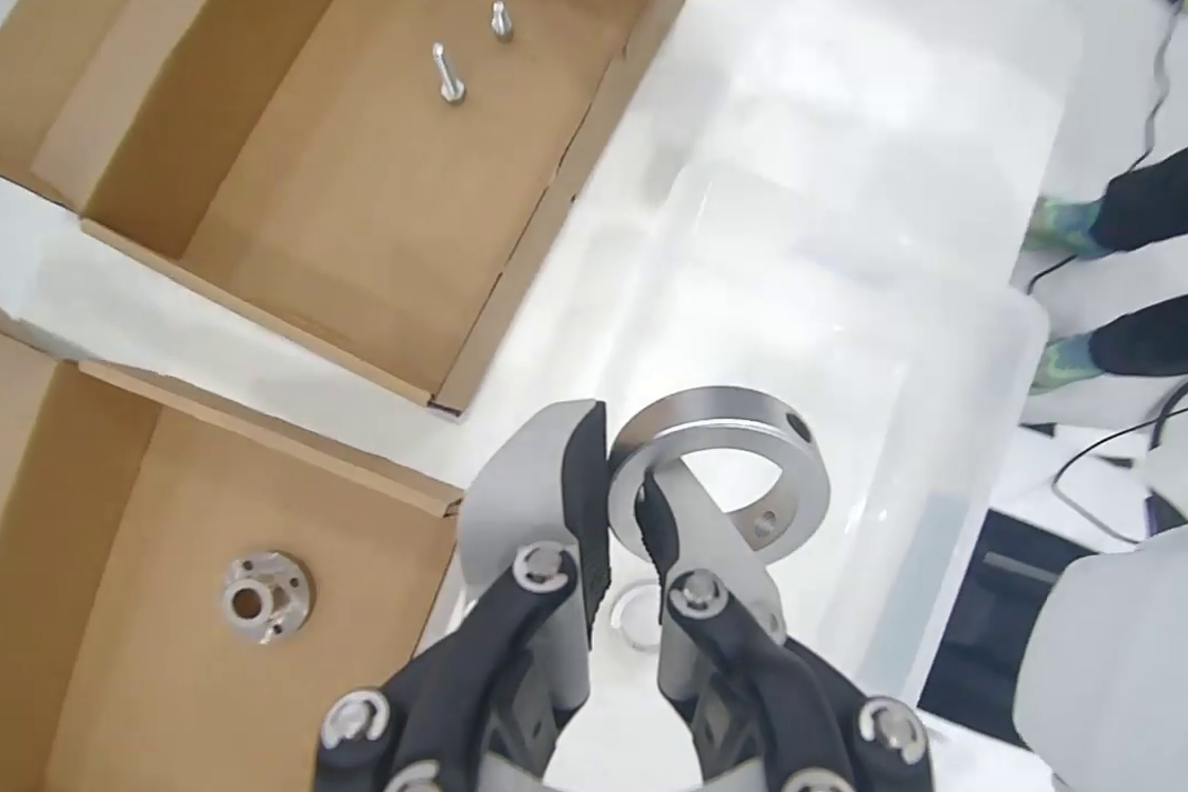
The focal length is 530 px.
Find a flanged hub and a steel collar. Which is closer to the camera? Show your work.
Flanged hub: at (265, 598), depth: about 29.8 cm
Steel collar: at (705, 415), depth: about 11.9 cm
Depths: 11.9 < 29.8
Closer: steel collar
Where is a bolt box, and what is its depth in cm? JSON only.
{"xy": [371, 188], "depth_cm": 32.9}
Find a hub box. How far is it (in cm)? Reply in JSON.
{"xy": [148, 709], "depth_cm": 31.4}
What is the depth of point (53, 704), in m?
0.307
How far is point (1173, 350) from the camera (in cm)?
76.5
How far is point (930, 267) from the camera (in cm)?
25.9
